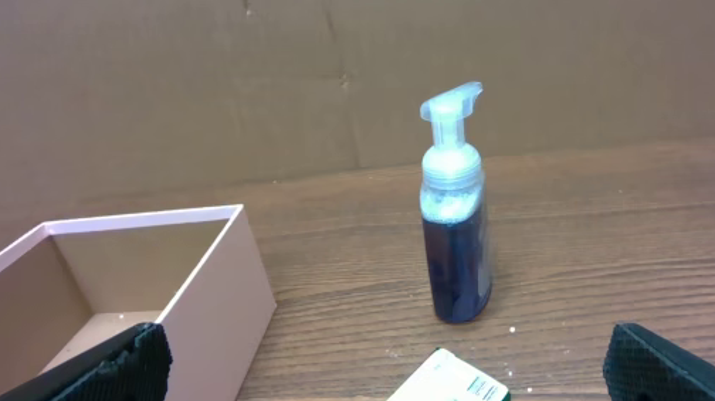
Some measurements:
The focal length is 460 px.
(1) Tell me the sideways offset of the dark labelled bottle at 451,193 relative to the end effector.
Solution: Right: 46mm
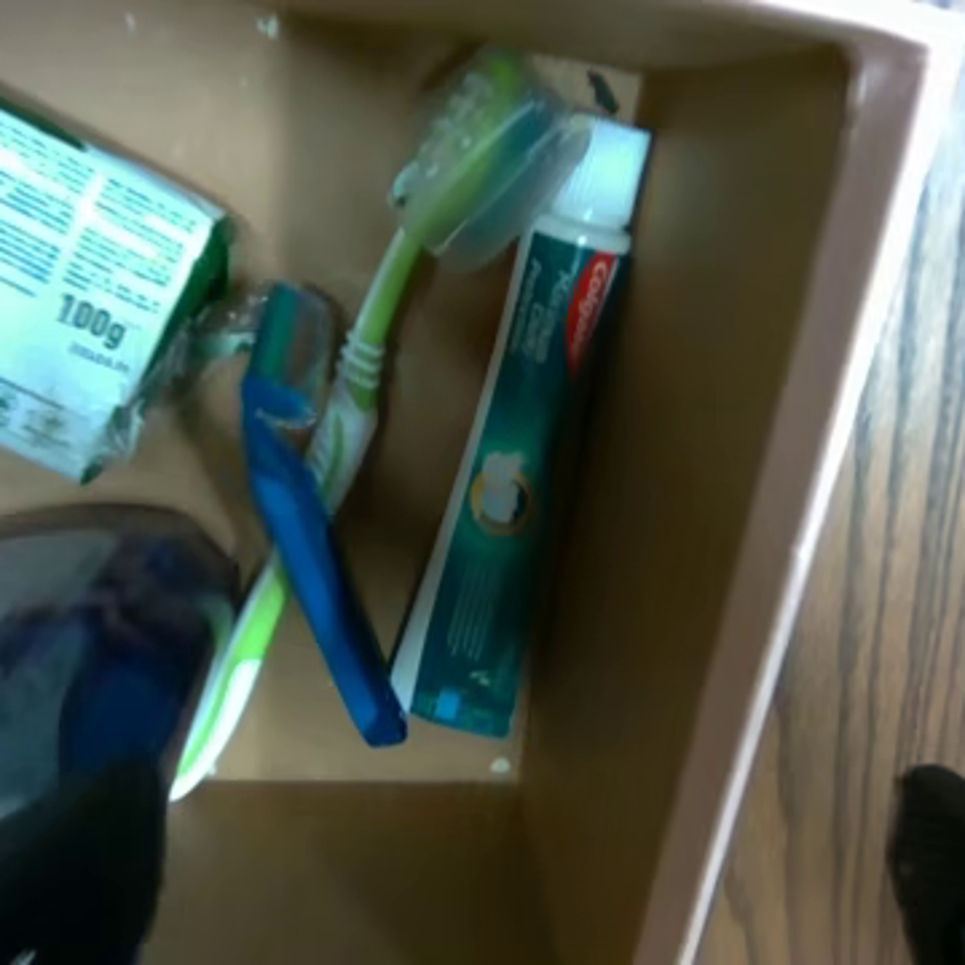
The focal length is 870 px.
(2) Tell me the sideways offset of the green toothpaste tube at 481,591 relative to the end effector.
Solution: Left: 11mm
